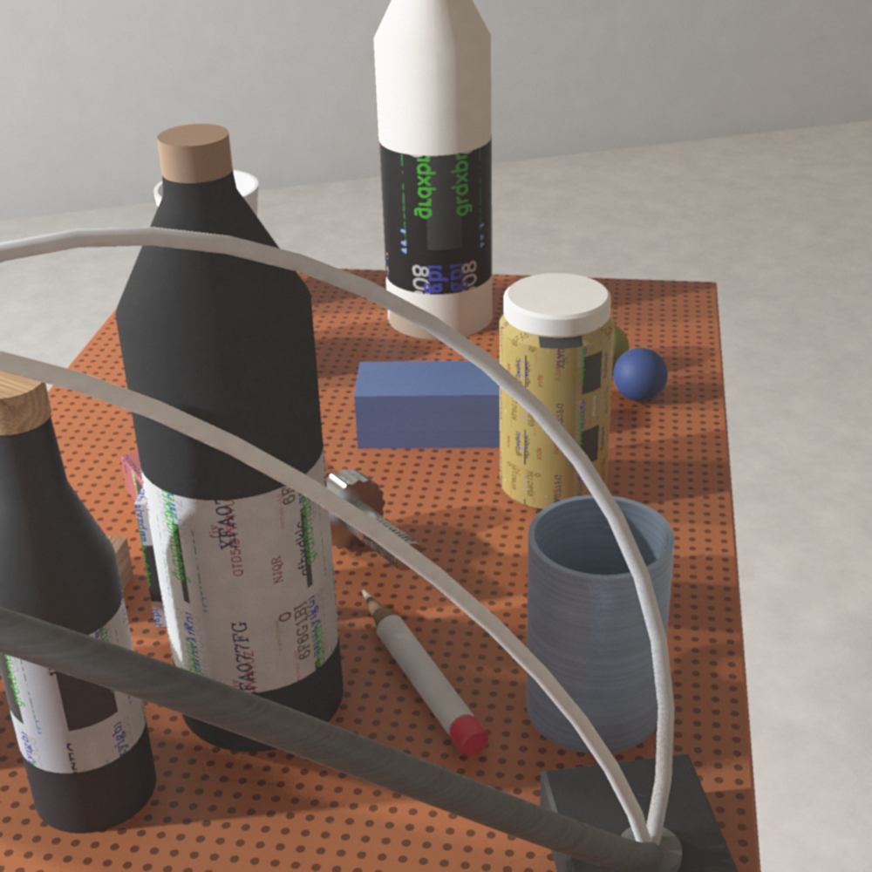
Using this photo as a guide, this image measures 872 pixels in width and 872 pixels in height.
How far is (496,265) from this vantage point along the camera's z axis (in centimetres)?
297.2

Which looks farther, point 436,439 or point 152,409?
point 436,439

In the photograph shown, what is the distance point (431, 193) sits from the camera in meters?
1.016

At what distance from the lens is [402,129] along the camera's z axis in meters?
0.998

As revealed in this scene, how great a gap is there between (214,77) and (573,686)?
112.41 inches

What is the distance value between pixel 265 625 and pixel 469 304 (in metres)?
0.486

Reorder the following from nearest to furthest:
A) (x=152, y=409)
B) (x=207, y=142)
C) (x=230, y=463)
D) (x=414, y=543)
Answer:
(x=152, y=409)
(x=207, y=142)
(x=230, y=463)
(x=414, y=543)

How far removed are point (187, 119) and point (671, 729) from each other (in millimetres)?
2954

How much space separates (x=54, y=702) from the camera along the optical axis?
0.594 m

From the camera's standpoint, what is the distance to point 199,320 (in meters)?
0.562

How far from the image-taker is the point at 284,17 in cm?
322.8

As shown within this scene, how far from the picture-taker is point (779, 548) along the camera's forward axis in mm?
2024

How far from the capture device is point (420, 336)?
1.082 metres

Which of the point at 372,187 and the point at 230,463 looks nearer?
the point at 230,463

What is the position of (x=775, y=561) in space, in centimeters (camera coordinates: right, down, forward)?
(51.1, 18.8, 199.6)

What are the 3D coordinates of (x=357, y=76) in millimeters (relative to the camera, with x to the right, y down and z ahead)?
(-197, -907, 3346)

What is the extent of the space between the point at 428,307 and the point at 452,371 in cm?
13.9
